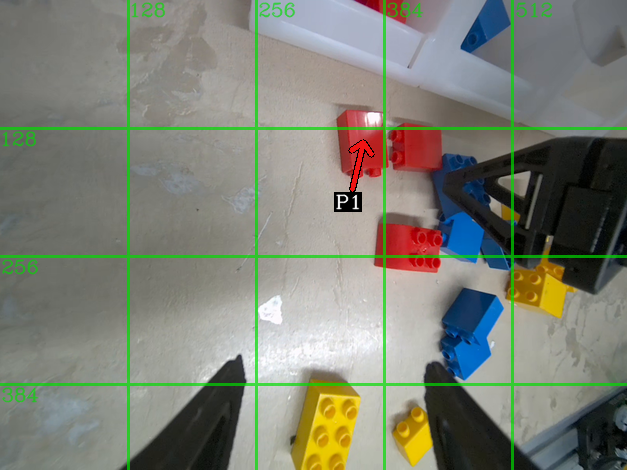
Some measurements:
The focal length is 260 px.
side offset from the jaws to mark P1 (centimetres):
right by 2.2
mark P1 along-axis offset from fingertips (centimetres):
13.1
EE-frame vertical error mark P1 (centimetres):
up by 5.4
